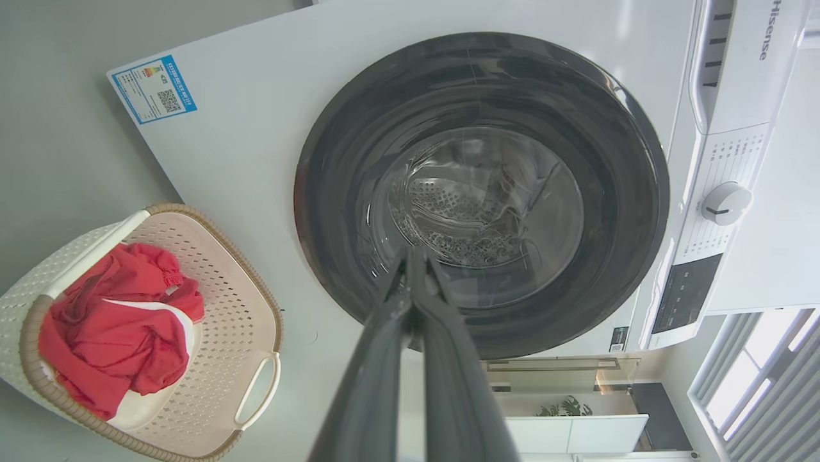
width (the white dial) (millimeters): 48
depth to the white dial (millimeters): 386
